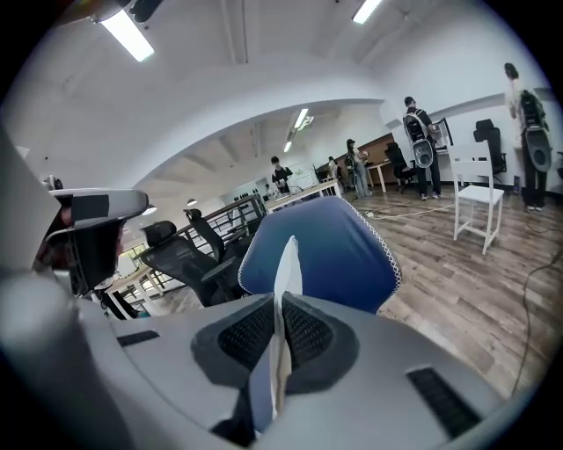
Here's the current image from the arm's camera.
From the camera's point of view, is the spot at (186, 242) or the spot at (317, 111) farther away?

spot at (317, 111)

Taking 0.9 metres as the threshold, is the spot at (179, 284) beyond it from the camera? Return a boolean.

True

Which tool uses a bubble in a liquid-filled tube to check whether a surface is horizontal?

A spirit level

At what distance from the camera does the cushion at (339, 255) appear? In m, please. Digits only.

0.29

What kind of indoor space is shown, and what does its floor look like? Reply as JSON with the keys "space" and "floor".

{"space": "open office or workshop", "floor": "wood-look planks"}

Not the pixel distance, the real one: how far is the cushion at (339, 255) from the spot at (384, 308)? In m, please. Digits only.

0.74

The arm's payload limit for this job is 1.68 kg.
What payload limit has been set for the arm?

The arm's payload limit is 1.68 kg.

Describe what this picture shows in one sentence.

A wide-angle view past a gripper shows a large room with a blue padded item up close, black office chairs, a white chair, and several people standing in the background.

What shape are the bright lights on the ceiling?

Long, straight bars

